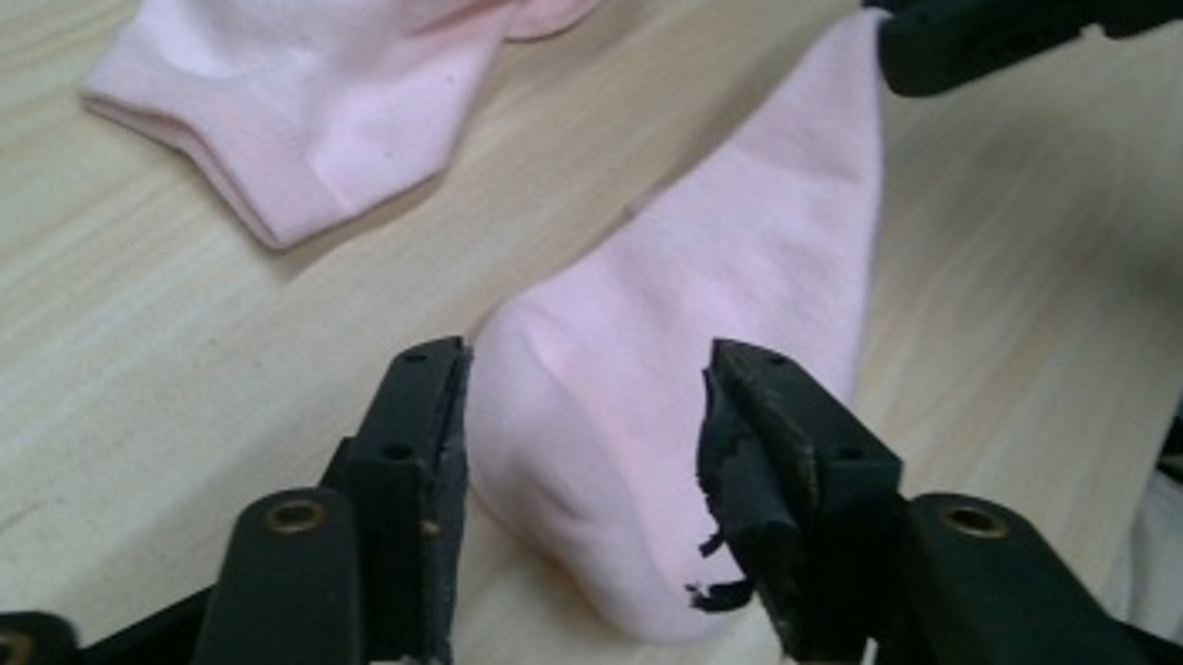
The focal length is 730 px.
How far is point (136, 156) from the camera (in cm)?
16.2
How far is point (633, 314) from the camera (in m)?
0.167
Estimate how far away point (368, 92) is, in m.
0.177
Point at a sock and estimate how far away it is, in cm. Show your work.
Pixel: (741, 260)
Opposite edges: (609, 240), (851, 379)
Span in the image = sqrt((851 - 609)^2 + (379 - 240)^2) = 279 px
Physical span: about 6.3 cm
Distance from the camera = focal length * physical span / span in the image = 730 * 6.3 / 279 = 16.5 cm
